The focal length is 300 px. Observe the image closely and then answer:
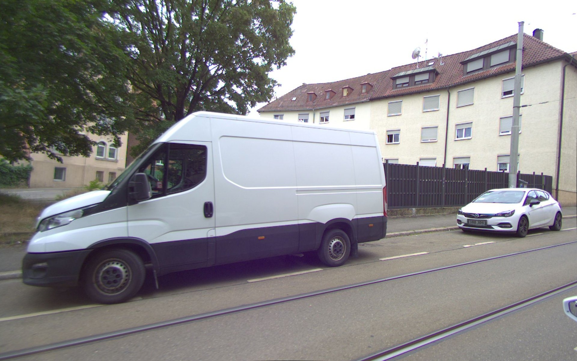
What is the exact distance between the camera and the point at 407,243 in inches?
296

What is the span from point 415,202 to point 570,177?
17.3m

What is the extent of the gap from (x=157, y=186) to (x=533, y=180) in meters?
23.1

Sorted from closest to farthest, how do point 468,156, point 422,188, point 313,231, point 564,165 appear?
point 313,231
point 422,188
point 564,165
point 468,156

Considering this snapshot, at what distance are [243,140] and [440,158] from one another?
26.5m

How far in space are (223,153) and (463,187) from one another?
46.9 feet

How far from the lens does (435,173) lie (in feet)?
45.3

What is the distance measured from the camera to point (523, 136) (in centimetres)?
2148

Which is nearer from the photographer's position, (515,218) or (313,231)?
(313,231)

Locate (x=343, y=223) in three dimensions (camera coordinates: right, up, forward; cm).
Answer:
(105, -79, 588)

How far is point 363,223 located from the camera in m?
5.77

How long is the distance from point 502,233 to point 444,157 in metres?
19.3

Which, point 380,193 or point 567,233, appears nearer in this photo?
point 380,193

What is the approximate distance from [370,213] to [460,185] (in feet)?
37.0

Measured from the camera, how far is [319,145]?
17.9ft

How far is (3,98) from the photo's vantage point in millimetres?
5914

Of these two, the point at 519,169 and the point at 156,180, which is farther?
the point at 519,169

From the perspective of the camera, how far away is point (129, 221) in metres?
3.75

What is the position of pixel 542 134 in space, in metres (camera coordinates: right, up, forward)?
(17.47, 3.24, 20.54)

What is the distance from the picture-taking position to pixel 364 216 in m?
5.88

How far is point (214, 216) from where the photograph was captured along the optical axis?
170 inches

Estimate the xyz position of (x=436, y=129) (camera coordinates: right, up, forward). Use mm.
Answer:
(13409, 4686, 27208)

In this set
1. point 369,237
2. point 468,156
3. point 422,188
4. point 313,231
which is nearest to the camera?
point 313,231
